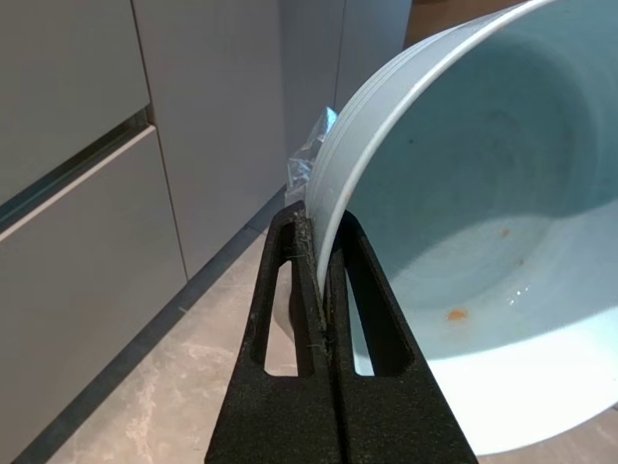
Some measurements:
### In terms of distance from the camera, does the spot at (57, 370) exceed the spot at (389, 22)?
No

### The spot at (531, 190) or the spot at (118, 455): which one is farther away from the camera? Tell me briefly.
It's the spot at (118, 455).

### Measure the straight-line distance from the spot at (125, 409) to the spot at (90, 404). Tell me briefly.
The distance is about 2.3 inches.

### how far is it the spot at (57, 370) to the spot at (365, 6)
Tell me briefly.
Roughly 32.1 inches.

